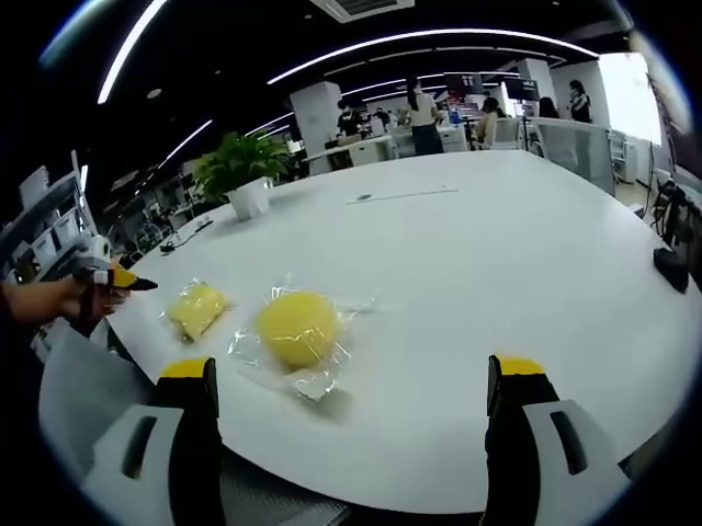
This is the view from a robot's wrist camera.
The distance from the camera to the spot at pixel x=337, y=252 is 39 cm.
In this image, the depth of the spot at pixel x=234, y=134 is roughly 63 cm.
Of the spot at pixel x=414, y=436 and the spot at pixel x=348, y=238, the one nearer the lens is the spot at pixel x=414, y=436.
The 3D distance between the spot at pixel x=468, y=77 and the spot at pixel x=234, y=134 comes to 321 cm.
